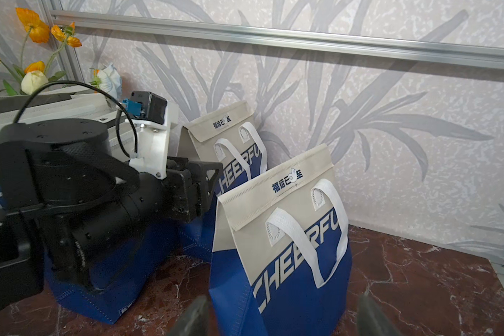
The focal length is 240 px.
i need the depth for the white handle at (282, 220)
Don't use digits. Answer: Ten inches.
